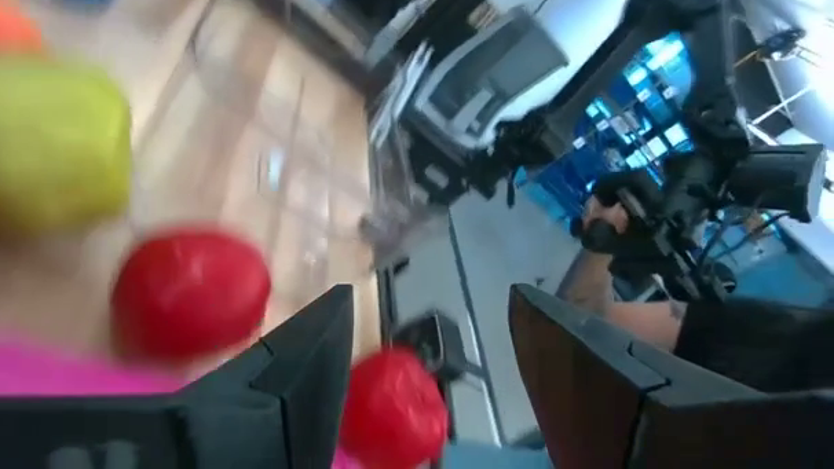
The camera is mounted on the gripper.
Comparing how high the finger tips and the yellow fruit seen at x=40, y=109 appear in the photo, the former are lower.
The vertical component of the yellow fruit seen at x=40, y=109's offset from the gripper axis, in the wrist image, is 4.0 centimetres up.
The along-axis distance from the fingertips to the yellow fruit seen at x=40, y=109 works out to 6.8 centimetres.
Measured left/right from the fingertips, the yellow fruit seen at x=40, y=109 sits 14.0 centimetres to the left.
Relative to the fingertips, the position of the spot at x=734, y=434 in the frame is lower.
